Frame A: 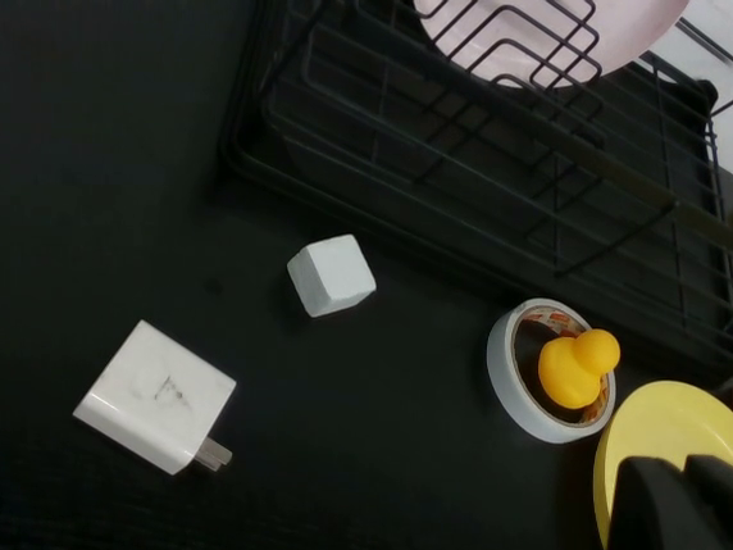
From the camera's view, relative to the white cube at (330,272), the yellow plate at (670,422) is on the right.
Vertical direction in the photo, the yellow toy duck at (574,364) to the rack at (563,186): up.
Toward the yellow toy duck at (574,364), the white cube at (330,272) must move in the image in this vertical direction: down.
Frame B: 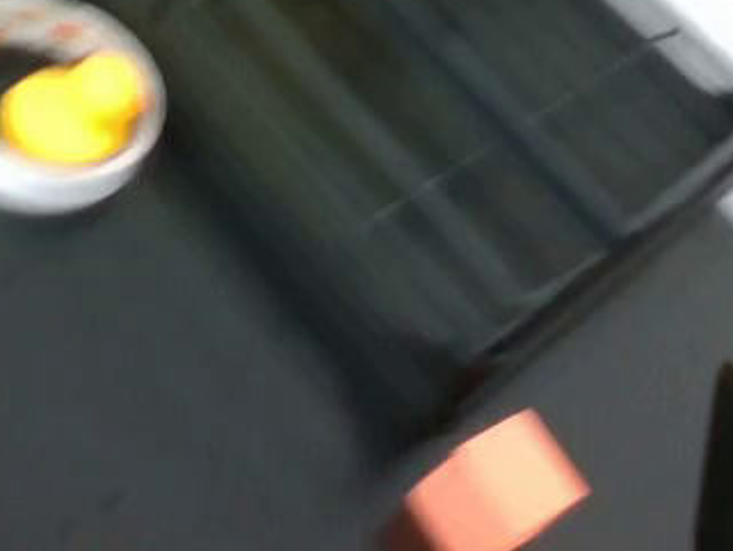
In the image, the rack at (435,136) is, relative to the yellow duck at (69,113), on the right.
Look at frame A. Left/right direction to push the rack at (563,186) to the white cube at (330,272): left.
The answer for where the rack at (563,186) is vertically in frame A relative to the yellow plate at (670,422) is up.
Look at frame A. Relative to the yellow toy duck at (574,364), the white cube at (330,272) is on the left in the image.
